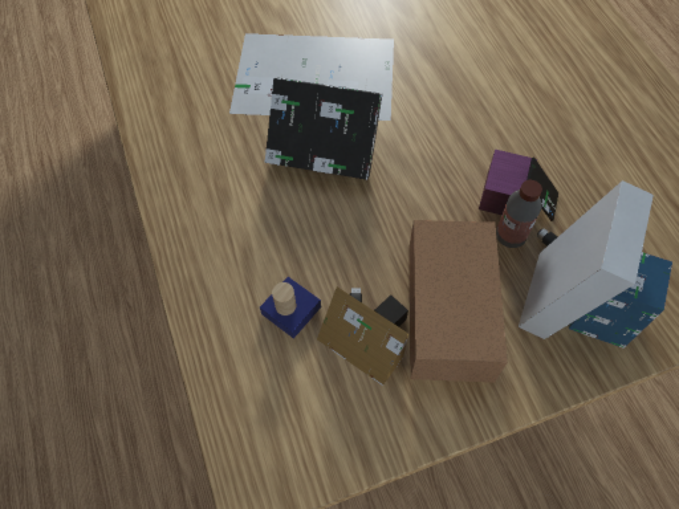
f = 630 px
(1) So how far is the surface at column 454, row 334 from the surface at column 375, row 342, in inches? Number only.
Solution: 4
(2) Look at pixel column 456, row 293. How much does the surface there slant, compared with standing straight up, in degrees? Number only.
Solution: 90
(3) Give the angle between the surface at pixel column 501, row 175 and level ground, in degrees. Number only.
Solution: 0
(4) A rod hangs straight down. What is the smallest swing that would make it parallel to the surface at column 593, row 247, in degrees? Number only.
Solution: 12
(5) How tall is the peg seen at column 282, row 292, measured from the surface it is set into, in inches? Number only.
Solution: 2
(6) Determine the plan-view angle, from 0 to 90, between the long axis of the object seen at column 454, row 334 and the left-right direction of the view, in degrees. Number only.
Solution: 87
